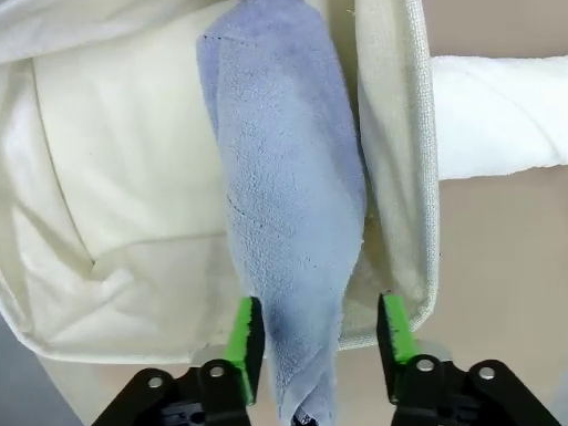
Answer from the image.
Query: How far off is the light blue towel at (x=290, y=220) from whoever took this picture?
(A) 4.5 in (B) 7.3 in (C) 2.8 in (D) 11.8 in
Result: (B) 7.3 in
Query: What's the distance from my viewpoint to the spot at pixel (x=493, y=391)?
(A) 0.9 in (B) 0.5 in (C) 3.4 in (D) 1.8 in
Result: (C) 3.4 in
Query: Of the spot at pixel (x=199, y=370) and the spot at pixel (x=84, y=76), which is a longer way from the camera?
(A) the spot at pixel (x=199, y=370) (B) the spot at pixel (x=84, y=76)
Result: (B) the spot at pixel (x=84, y=76)
